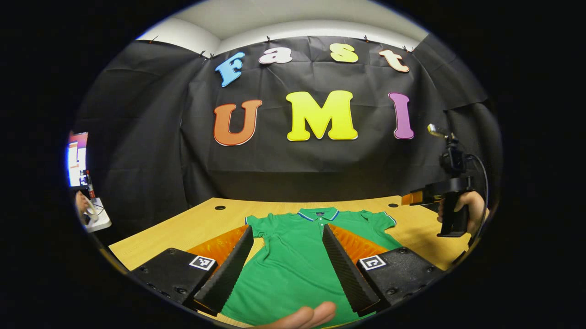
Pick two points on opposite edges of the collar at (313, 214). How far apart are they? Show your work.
True size: about 15.6 cm
Edges: (297, 214), (338, 214)
Size in the image = 338 - 297 = 41 px
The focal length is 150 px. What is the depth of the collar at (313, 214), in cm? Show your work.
Distance = focal length * true size / size in the image = 150 * 15.6 / 41 = 57.1 cm
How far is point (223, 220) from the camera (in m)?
0.481
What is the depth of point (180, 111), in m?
0.661
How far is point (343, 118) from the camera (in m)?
0.633
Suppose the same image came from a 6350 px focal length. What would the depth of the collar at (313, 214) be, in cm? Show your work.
Distance = focal length * true size / size in the image = 6350 * 15.6 / 41 = 2416.1 cm
